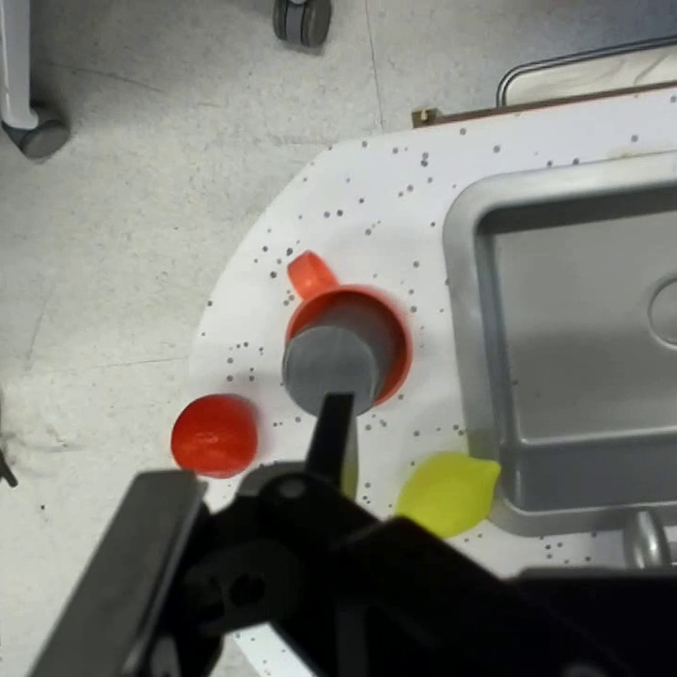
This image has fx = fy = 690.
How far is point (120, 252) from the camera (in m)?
0.911
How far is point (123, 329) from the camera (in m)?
0.938
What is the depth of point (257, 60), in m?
0.833
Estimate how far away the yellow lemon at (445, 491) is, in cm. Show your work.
Physical size ≈ 4.3 cm
Edge pixels: (407, 479), (491, 507)
Size in pixels = √((491 - 407)² + (507 - 479)²) = 89 px
Distance = focal length × physical size / size in pixels = 690 × 4.3 / 89 = 33.3 cm
